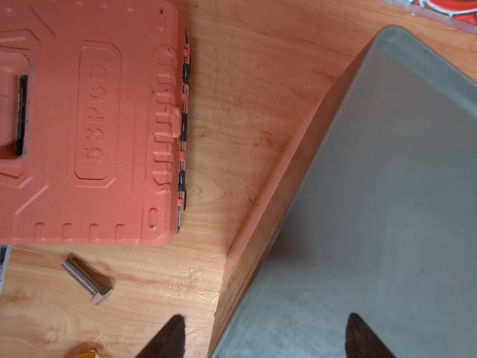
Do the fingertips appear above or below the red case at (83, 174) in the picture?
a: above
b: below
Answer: b
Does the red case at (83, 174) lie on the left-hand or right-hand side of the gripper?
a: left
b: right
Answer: a
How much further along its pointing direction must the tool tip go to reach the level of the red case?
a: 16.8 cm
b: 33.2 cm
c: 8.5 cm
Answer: a
